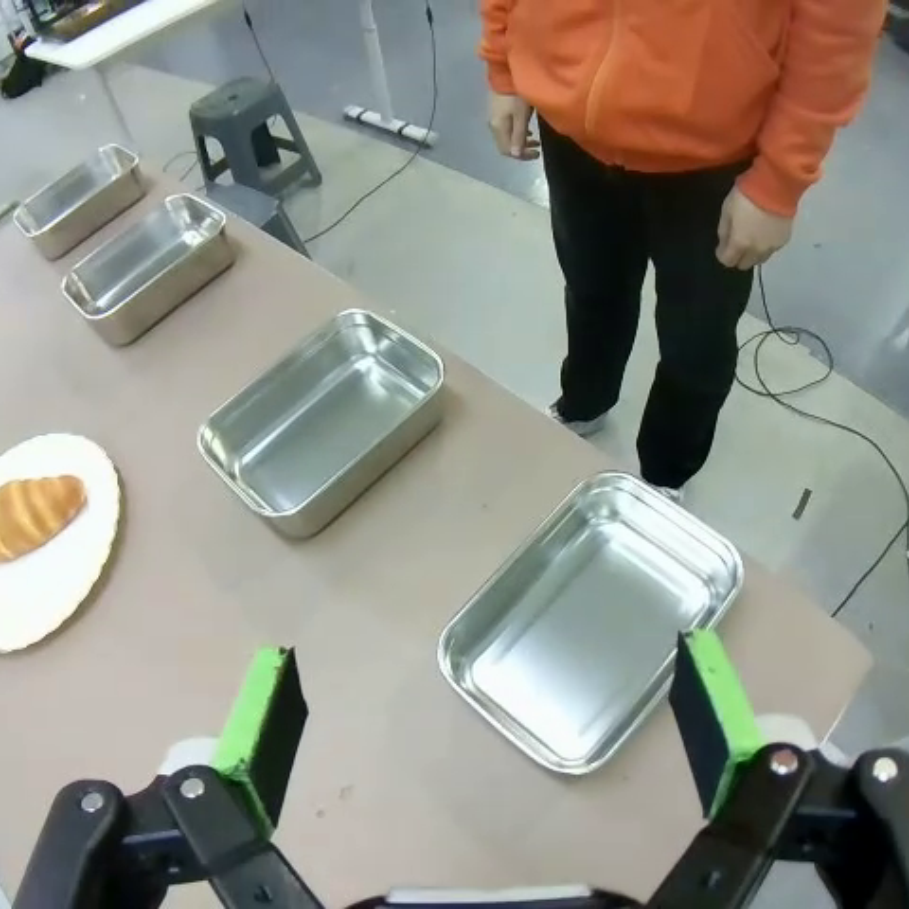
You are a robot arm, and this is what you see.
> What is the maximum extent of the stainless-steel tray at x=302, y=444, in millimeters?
190 millimeters.
